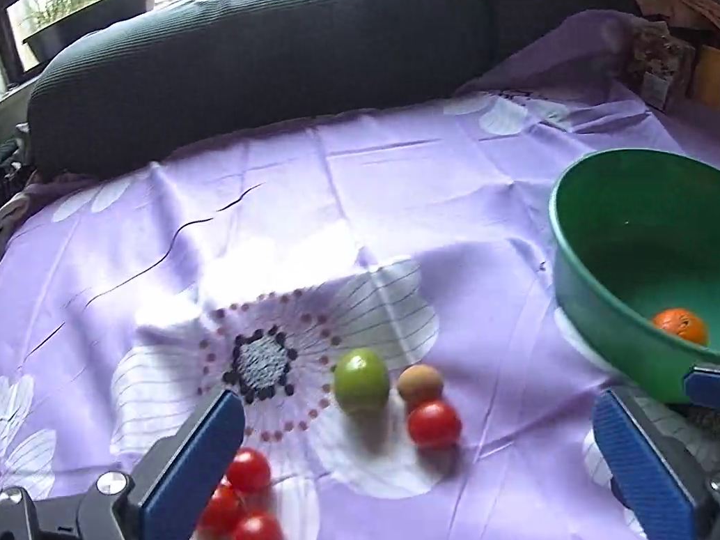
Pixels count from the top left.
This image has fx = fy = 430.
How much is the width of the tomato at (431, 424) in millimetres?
28

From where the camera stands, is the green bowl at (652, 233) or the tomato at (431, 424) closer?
tomato

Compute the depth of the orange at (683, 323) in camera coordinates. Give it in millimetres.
225

